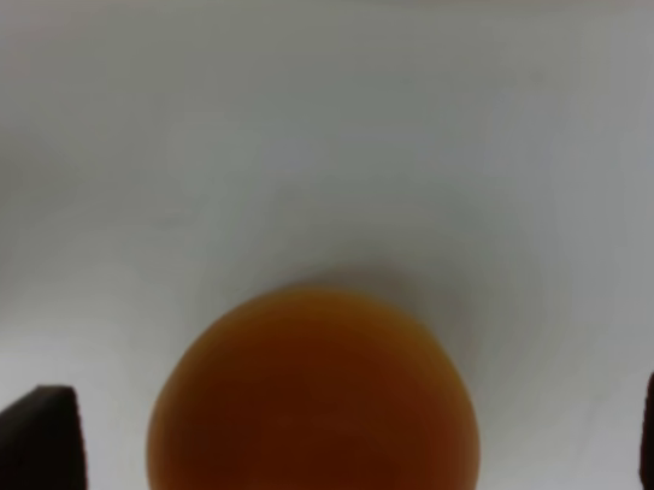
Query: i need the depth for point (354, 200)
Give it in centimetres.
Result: 17.5
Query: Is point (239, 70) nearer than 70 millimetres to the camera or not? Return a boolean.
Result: False
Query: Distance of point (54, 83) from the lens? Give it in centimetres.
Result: 17.1
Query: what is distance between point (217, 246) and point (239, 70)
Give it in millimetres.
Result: 42
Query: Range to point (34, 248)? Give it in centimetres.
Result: 17.2
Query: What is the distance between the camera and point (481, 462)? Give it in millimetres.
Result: 180
